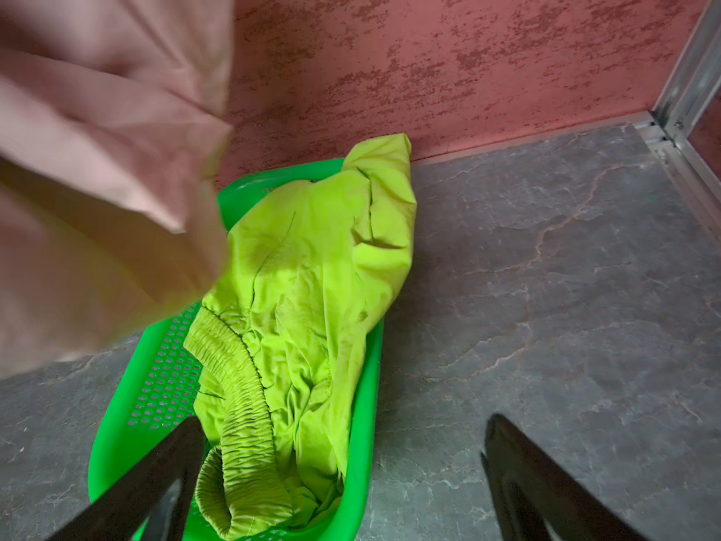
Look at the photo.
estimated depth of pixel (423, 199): 43.9 cm
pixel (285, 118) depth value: 44.9 cm
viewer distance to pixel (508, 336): 32.1 cm
